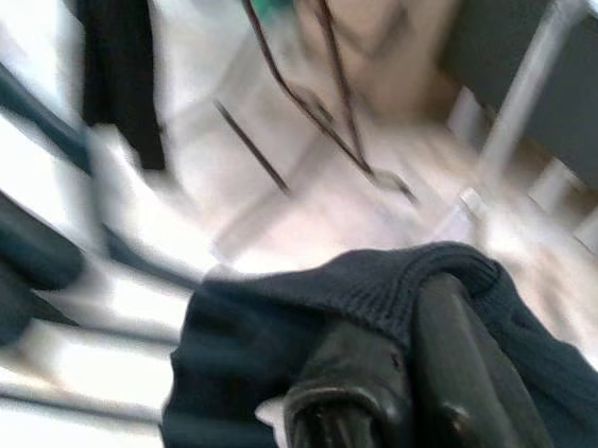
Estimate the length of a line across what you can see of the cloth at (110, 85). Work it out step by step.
True span ≈ 9.9 cm
Endpoints: (83, 88), (153, 82)
Apparent span = √((153 − 83)² + (88 − 82)²) = 70 px
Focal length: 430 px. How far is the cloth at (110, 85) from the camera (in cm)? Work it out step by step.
Depth = focal length × true span / apparent span = 430 × 9.9 / 70 = 60.8 cm
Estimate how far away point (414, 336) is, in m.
0.066
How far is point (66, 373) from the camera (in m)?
0.821
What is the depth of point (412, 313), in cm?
6.9
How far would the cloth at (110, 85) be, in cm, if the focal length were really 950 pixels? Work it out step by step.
Depth = focal length × true span / apparent span = 950 × 9.9 / 70 = 134.4 cm
